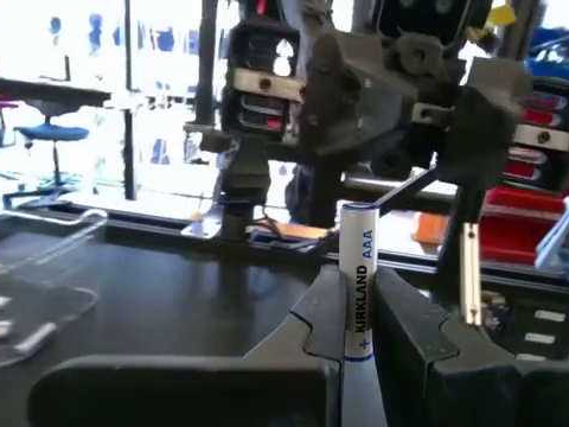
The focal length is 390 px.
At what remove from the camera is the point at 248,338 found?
0.452 metres

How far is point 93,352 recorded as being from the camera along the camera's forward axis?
1.340 ft

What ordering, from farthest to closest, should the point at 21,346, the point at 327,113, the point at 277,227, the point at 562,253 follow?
the point at 562,253 → the point at 277,227 → the point at 21,346 → the point at 327,113

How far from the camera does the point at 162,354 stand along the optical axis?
1.354 feet

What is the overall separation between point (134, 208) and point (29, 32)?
282.9cm

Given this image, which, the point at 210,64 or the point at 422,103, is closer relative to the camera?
the point at 422,103

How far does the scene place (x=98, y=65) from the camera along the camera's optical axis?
3005mm

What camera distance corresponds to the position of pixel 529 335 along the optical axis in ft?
1.944

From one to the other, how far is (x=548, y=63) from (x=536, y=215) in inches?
31.01

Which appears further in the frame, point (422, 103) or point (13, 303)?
point (13, 303)

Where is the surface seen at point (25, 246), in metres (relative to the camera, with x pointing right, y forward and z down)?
(-0.389, 0.600, 0.049)

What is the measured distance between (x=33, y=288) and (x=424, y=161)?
15.95 inches

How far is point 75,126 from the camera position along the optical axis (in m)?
3.261

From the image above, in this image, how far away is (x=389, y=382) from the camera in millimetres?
74

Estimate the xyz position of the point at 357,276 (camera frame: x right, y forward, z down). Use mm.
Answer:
(19, 99, 17)

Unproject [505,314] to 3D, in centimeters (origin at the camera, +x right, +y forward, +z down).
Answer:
(36.3, 60.2, 16.7)

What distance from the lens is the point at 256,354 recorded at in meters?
0.062

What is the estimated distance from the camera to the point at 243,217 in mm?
622

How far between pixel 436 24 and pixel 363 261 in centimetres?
15.2

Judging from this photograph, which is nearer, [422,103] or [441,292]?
[422,103]

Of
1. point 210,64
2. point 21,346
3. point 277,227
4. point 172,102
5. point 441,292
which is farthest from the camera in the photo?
point 172,102

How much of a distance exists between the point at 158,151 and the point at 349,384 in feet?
9.966

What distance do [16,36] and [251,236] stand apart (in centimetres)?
305.5
